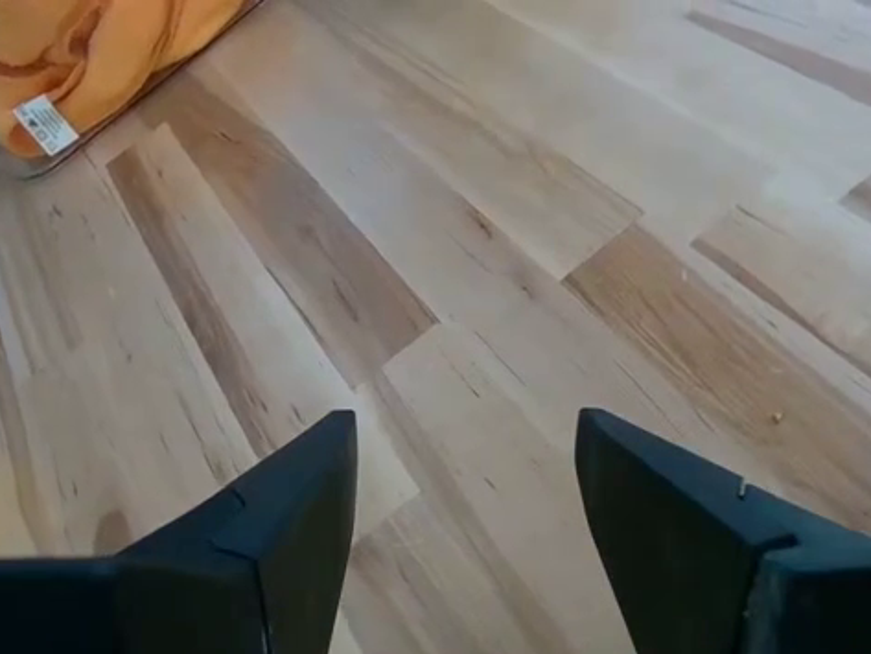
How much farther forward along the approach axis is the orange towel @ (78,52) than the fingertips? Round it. 28cm
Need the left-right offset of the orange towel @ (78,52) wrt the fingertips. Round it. Left 21cm
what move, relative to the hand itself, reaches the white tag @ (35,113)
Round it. Left 23cm, up 5cm, forward 27cm
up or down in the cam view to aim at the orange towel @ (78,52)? Up
